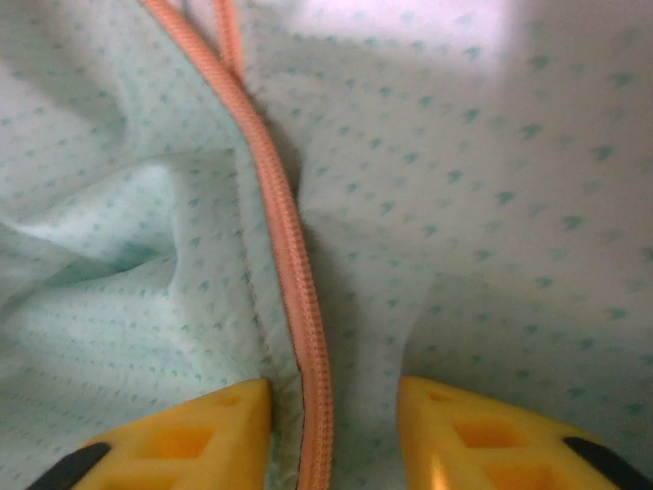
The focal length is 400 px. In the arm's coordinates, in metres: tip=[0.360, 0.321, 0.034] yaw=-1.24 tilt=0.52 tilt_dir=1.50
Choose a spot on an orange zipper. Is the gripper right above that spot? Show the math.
Orange zipper: at (298, 290)
Going straight down, the gripper lands at: (334, 396)
Offset right in the image ≈ -0.010 m
Offset up in the image ≈ 0.024 m
Image right, in the arm's axes = (cos(yaw), sin(yaw)) = (cos(-1.24), sin(-1.24)) = (0.325, -0.946)
Image up, in the arm's axes = (-sin(yaw), cos(yaw)) = (0.946, 0.325)
Move = offset right × image right + offset up × image up = -0.010 × (0.325, -0.946) + 0.024 × (0.946, 0.325) = (0.019, 0.017) m
Goal = tip + move = (0.360, 0.321) + (0.019, 0.017) = (0.379, 0.338) m
Length of the move = √(0.019² + 0.017²) = 0.025 m
Lined up (within 0.02 m)? 0.025 ≥ 0.02, so no
